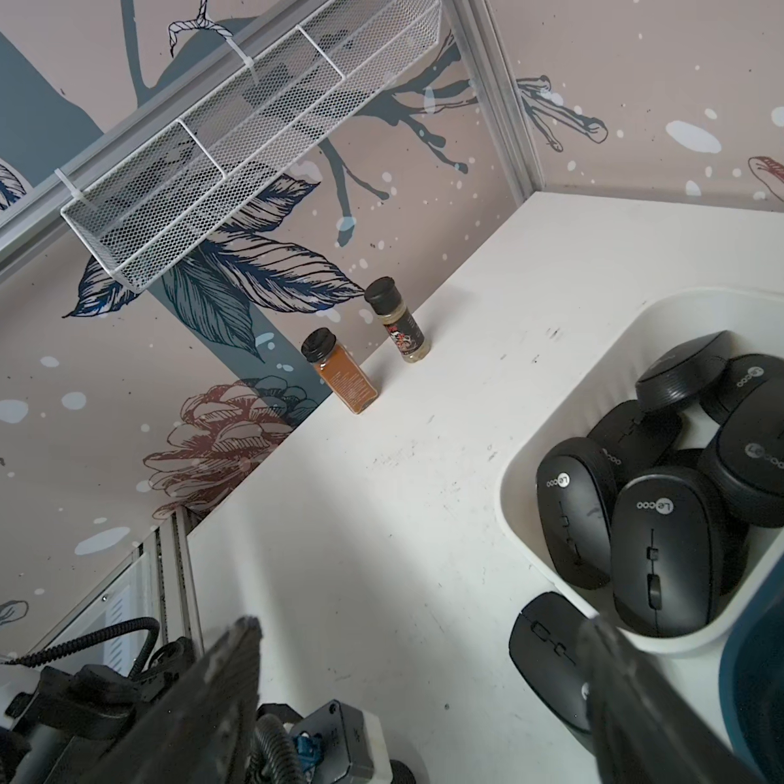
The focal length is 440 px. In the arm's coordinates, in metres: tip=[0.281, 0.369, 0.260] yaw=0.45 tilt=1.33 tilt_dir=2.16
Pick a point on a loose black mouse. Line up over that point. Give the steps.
Loose black mouse: at (543, 645)
Going straight down, the gripper lands: below the picture
Offset right in the picture ≈ -0.027 m
Offset up in the picture ≈ 0.072 m
Picture right, in the arm's axes = (cos(yaw), sin(yaw)) = (cos(0.45), sin(0.45)) = (0.900, 0.435)
Picture up, in the arm's axes = (-sin(yaw), cos(yaw)) = (-0.435, 0.900)
Move = offset right × picture right + offset up × picture up = -0.027 × (0.900, 0.435) + 0.072 × (-0.435, 0.900) = (-0.056, 0.053) m
Target = tip + move = (0.281, 0.369) + (-0.056, 0.053) = (0.225, 0.422) m
Length of the move = √((-0.056)² + 0.053²) = 0.077 m
Lined up to begin with (within 0.02 m)? 0.077 ≥ 0.02, so no
